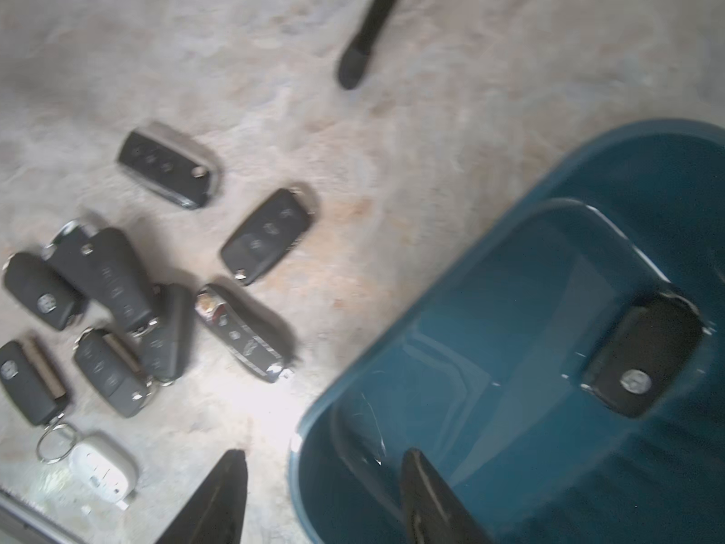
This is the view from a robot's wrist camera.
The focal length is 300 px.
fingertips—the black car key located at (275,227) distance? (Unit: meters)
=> 0.140 m
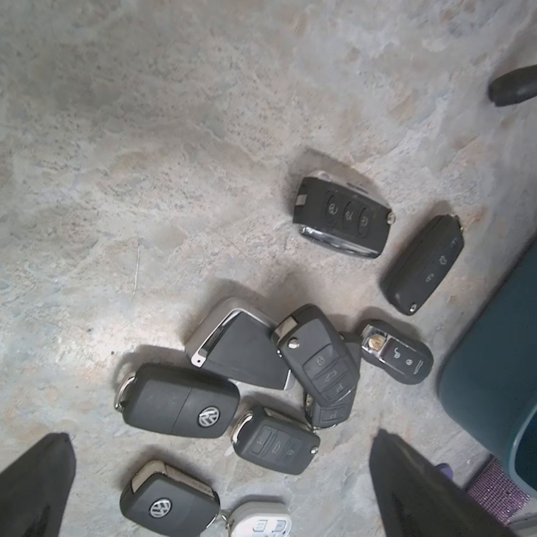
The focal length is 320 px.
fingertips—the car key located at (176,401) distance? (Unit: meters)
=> 0.079 m
